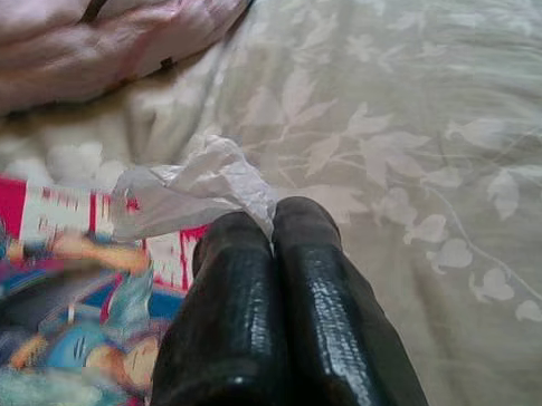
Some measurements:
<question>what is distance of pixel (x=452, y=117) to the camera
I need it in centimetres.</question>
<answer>34.5 centimetres.</answer>
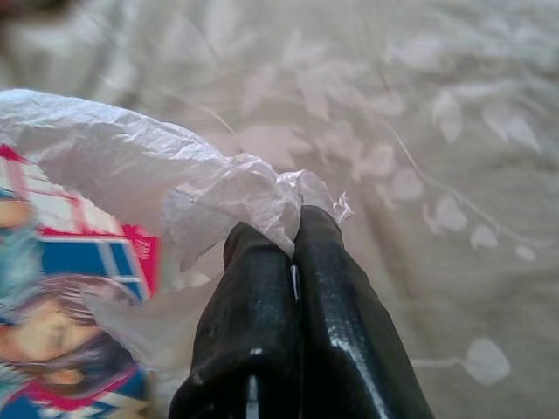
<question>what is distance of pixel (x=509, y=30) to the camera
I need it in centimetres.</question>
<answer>26.2 centimetres.</answer>
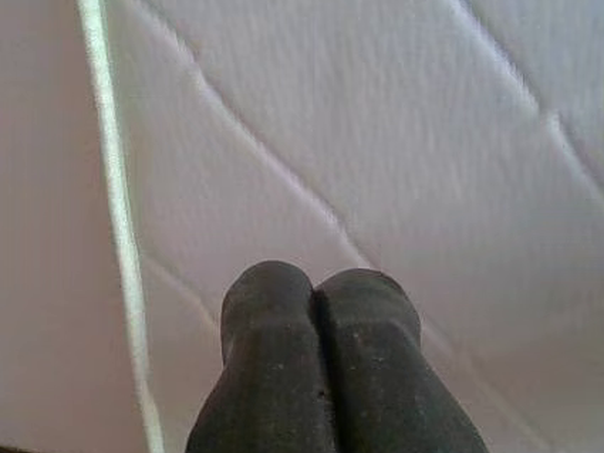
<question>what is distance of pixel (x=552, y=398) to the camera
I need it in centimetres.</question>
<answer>35.0 centimetres.</answer>
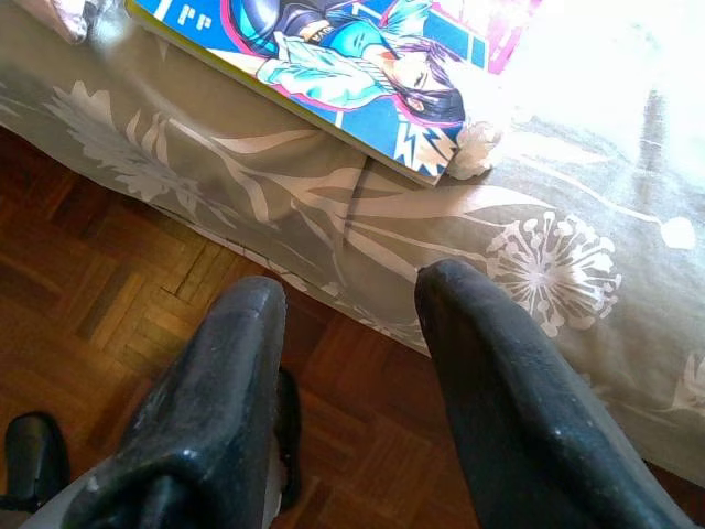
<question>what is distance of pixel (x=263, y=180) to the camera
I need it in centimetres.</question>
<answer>29.8 centimetres.</answer>
